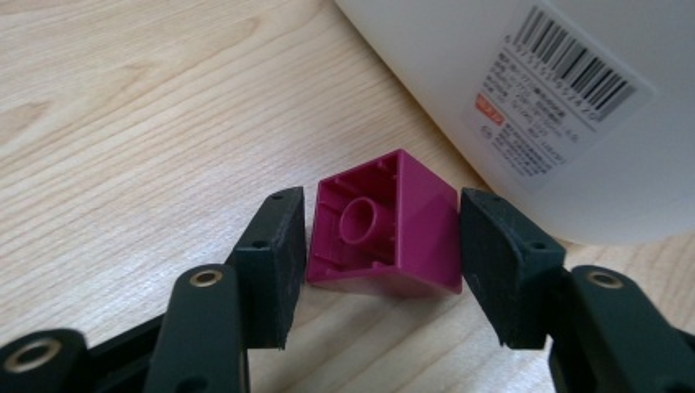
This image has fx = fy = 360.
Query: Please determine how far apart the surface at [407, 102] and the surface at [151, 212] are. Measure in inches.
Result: 3.8 inches
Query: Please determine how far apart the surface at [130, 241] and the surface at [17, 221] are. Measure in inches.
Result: 1.3 inches
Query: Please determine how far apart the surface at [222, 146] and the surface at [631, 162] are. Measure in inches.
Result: 4.4 inches
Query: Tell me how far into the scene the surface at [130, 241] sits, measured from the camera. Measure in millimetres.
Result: 106 millimetres
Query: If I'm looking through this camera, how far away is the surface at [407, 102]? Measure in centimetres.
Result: 13.7 centimetres
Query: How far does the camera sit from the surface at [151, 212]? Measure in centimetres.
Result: 11.0 centimetres
